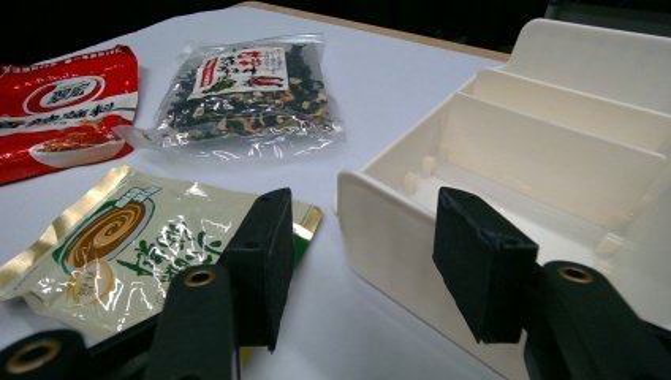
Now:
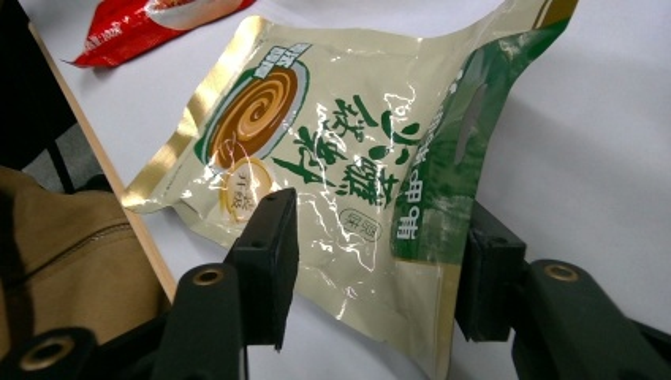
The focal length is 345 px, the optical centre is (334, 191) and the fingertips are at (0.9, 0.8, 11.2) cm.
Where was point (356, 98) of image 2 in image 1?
[183, 224]
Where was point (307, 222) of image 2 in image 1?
[135, 300]
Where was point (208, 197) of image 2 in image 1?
[56, 289]
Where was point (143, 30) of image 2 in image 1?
[22, 164]
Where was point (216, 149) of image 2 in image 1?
[72, 254]
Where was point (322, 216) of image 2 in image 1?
[146, 295]
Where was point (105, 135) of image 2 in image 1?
out of view
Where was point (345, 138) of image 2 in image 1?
[171, 247]
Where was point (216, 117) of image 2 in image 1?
[76, 232]
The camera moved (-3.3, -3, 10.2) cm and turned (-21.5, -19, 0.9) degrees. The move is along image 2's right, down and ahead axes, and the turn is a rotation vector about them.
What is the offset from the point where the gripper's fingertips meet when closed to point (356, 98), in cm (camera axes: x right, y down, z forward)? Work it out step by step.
Same point in image 1: (183, 224)
Lens distortion: small
Without the rotation = (183, 224) rotated by (21.5, 19, -0.9) degrees = (304, 95)
Shift in x = 304 - 356 = -52 px
Pixels from centre = 304 - 334 = -30 px
Depth = (focal length × move right - pixels from centre × move ahead) / shift = (345 × (-3.3) - (-30) × 10.2) / (-52) = (-1138.5 - (-306)) / (-52) = -832.5 / (-52) = 16.0 cm
Right of the camera = (x - centre x) × depth / focal length = (356 - 334) × 16.0 / 345 = 1.0 cm
Down from the camera = (y - centre y) × depth / focal length = (98 - 191) × 16.0 / 345 = -4.3 cm
Offset = (right, down, depth) - fingertips = (1.0, -4.3, 16.0) - (0.9, 0.8, 11.2) = (0.1, -5.1, 4.8) cm
Would the fingertips close on that exact spot? no
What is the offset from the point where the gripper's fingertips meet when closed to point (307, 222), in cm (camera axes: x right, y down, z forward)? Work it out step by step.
Same point in image 1: (135, 300)
Lens distortion: small
Without the rotation = (135, 300) rotated by (21.5, 19, -0.9) degrees = (273, 163)
Shift in y = 163 - 222 = -59 px
Pixels from centre = 163 - 191 = -28 px
Depth = (focal length × move down - pixels from centre × move ahead) / shift = (345 × (-3) - (-28) × 10.2) / (-59) = (-1035 - (-285.6)) / (-59) = -749.4 / (-59) = 12.7 cm
Right of the camera = (x - centre x) × depth / focal length = (307 - 334) × 12.7 / 345 = -1.0 cm
Down from the camera = (y - centre y) × depth / focal length = (222 - 191) × 12.7 / 345 = 1.1 cm
Offset = (right, down, depth) - fingertips = (-1.0, 1.1, 12.7) - (0.9, 0.8, 11.2) = (-1.9, 0.3, 1.5) cm
Would the fingertips close on that exact spot? maybe
